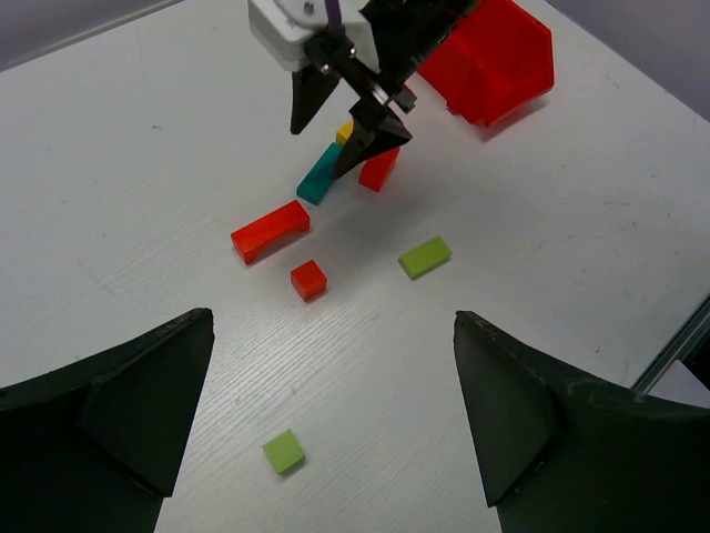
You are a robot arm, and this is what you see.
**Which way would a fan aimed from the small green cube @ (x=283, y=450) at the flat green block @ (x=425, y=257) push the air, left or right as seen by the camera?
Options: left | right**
right

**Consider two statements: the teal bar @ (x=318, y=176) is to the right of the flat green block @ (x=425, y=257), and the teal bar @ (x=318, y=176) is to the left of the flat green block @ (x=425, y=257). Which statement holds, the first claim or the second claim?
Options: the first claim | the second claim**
the second claim

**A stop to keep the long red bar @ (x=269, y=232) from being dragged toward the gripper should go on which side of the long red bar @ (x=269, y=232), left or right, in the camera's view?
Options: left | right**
right

